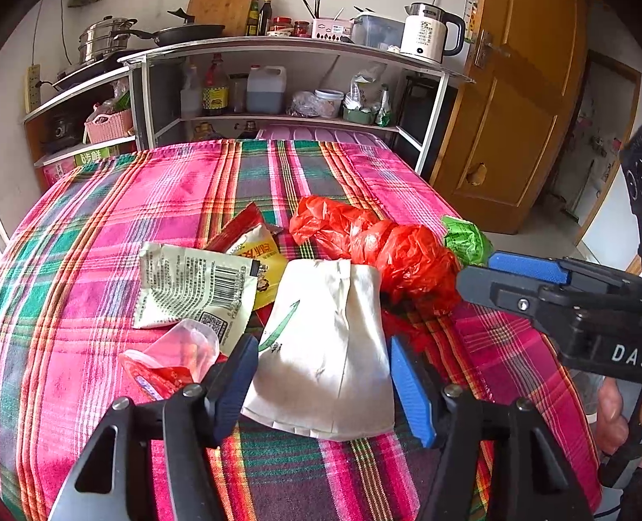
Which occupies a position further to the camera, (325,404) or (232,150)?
(232,150)

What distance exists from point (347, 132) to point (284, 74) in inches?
15.35

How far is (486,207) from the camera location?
115.0cm

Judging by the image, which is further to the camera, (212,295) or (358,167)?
(358,167)

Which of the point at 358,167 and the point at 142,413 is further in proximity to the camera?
the point at 358,167

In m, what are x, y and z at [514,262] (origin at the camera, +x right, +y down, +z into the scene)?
(0.127, 0.000, 0.137)

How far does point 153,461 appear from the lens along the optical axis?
3.02 inches

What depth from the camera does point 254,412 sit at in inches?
3.87

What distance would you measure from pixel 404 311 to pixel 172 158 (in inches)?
13.97

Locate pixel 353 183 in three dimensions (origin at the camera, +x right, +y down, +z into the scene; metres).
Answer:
(0.037, -0.089, 0.290)

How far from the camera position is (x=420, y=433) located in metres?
0.065

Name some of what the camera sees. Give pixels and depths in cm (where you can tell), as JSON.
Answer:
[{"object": "red lid", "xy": [173, 366]}, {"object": "barcode", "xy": [224, 286], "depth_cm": 14.4}, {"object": "flat white paper bag", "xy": [325, 344], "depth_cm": 10.5}, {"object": "pink-and-green plaid tablecloth", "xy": [114, 217], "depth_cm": 20.2}]

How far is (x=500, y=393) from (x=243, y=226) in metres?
0.202

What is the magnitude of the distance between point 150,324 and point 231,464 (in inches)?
3.67

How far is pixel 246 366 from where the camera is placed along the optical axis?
0.307ft

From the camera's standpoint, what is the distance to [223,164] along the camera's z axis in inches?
11.82

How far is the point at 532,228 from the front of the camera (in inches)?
59.20

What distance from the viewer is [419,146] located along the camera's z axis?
0.876 meters
